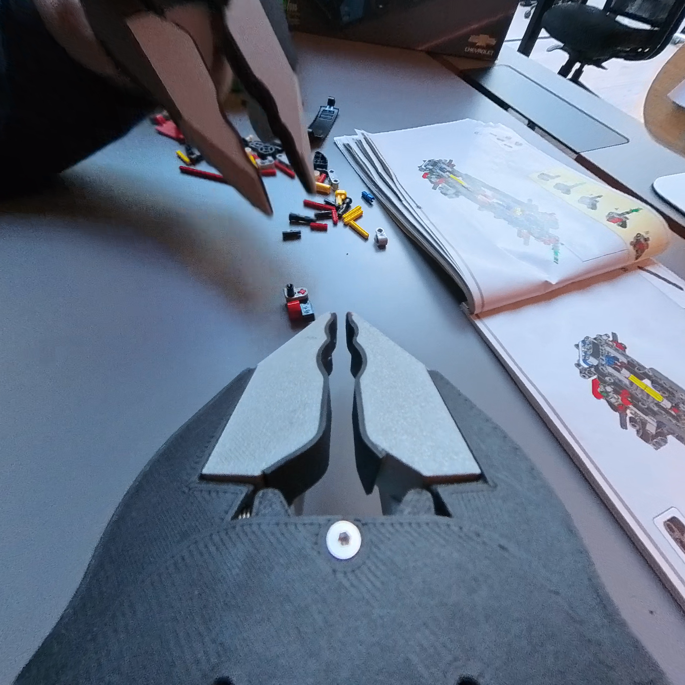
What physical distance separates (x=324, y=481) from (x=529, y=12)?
4.738 m

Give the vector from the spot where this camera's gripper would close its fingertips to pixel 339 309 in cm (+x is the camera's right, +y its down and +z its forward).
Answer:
(-0.2, -1.0, 5.8)

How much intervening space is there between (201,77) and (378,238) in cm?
14.6

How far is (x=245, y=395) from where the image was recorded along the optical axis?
0.085 m

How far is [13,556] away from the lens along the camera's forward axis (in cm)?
13.0

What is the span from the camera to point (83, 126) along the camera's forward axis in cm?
22.3

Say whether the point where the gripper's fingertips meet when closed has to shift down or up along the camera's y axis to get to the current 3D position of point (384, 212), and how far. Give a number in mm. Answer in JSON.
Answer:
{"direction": "up", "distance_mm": 108}

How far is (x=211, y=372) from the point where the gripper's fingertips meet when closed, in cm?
9.3

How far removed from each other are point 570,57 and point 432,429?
2587 mm

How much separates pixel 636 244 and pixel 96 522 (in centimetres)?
40.2

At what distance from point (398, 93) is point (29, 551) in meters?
0.566

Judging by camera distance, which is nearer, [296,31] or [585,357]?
[585,357]

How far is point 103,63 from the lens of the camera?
0.612 feet

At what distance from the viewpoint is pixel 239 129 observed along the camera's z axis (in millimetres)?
331

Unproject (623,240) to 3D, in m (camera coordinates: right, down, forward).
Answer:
(0.225, -0.081, 0.230)

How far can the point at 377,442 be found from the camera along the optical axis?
0.071 m

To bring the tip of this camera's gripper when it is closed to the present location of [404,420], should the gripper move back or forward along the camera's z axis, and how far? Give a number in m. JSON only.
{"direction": "back", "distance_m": 0.075}

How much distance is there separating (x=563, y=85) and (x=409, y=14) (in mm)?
269

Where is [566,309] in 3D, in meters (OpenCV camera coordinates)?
(0.169, -0.025, 0.216)

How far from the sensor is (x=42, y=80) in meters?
0.197

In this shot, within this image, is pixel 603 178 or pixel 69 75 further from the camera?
pixel 603 178

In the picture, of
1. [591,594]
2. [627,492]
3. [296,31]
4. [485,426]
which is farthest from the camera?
[296,31]

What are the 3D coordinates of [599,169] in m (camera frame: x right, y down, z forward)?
(0.299, -0.201, 0.335)

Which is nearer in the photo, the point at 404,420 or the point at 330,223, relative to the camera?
the point at 404,420

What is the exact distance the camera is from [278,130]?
0.177 meters

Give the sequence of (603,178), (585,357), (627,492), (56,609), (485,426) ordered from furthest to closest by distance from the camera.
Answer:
(603,178)
(585,357)
(627,492)
(56,609)
(485,426)

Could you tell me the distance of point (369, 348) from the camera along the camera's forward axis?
107mm
